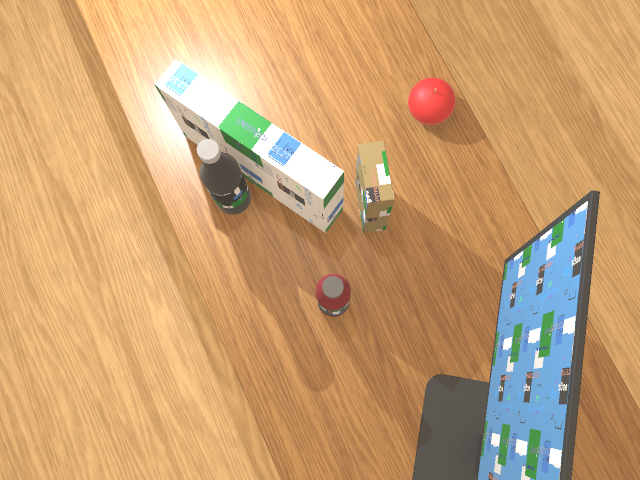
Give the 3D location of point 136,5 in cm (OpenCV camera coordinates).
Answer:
(-33.5, -42.8, 122.3)

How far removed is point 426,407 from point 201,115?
0.558 meters

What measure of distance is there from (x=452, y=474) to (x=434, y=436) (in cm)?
6.1

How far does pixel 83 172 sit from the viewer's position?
6.226ft

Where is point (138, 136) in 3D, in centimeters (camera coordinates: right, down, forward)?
(-31.6, -18.0, 116.6)

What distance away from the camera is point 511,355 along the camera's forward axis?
87.9cm

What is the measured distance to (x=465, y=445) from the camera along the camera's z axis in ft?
3.373

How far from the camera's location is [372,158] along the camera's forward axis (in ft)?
3.140

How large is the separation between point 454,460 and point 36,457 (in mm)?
1192

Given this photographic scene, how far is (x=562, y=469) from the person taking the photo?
61.8cm

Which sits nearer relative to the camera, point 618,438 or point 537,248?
point 537,248

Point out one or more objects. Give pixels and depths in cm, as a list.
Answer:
- box (255, 146): 94.3 cm

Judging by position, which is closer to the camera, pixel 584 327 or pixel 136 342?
pixel 584 327

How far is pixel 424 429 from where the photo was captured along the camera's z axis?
1.035 meters

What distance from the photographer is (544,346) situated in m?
0.740

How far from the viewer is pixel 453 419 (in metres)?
1.037

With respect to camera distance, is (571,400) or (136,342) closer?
(571,400)

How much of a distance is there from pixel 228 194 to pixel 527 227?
494 millimetres
